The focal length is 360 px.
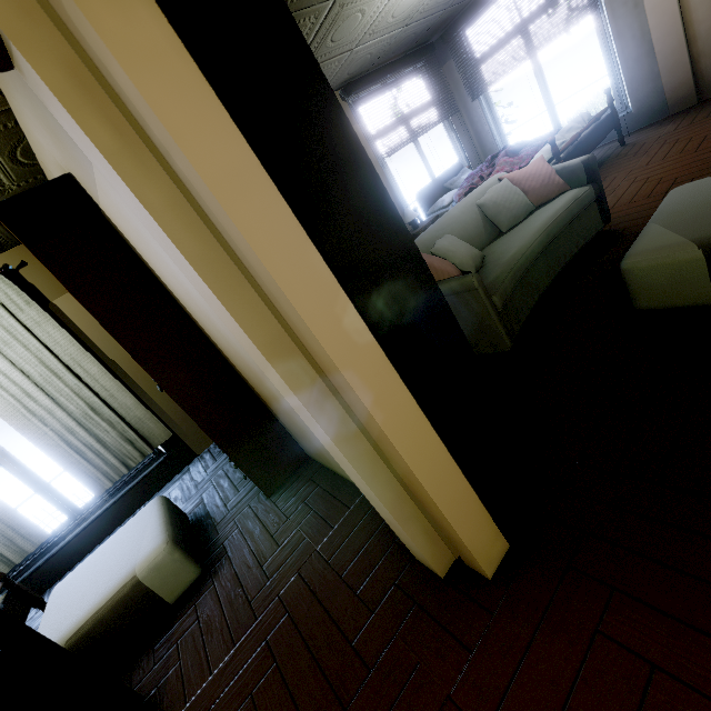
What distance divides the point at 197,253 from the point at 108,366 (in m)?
3.69

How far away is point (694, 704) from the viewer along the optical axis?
2.88ft

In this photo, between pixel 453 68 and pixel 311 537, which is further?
pixel 453 68

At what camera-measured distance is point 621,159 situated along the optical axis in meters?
4.51

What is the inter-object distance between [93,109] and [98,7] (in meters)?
0.21

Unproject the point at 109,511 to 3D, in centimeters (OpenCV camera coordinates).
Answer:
(-269, 170, 388)

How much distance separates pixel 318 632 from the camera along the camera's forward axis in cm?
159

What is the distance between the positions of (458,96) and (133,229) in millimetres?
6962

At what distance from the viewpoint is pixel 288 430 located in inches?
107

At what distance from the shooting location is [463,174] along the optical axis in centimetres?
631

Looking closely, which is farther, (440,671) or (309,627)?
(309,627)

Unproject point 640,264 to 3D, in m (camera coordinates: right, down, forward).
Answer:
(1.51, -0.48, 1.88)

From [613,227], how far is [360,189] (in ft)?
10.2

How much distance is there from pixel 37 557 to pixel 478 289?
15.8ft

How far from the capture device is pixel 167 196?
928 mm

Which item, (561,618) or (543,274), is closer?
(561,618)

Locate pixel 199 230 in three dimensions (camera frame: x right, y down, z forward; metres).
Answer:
(-0.43, -0.34, 0.97)

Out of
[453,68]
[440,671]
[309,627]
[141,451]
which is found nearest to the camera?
[440,671]

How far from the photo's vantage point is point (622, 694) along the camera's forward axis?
0.95m

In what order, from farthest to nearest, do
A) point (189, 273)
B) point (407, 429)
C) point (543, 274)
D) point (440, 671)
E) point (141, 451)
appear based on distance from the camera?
point (141, 451) > point (543, 274) > point (440, 671) > point (407, 429) > point (189, 273)

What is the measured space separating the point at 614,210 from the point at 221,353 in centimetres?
380

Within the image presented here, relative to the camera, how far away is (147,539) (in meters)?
2.39

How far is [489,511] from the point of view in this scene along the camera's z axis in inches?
58.1
